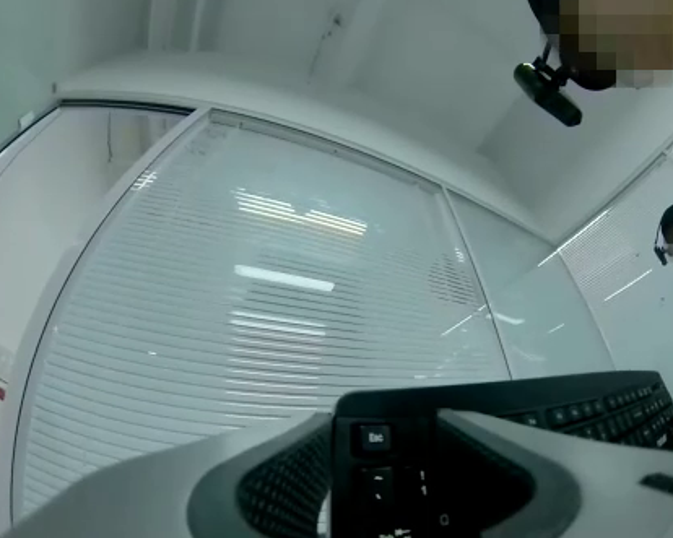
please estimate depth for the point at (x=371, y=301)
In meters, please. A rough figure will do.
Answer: The range from the camera to the point at (x=371, y=301) is 0.65 m.
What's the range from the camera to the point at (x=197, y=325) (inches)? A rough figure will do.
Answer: From where the picture was taken, the point at (x=197, y=325) is about 19 in away.
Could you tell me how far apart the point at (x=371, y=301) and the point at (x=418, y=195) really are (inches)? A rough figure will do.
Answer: The Euclidean distance from the point at (x=371, y=301) to the point at (x=418, y=195) measures 29 in.
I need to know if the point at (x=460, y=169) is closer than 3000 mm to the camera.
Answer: yes
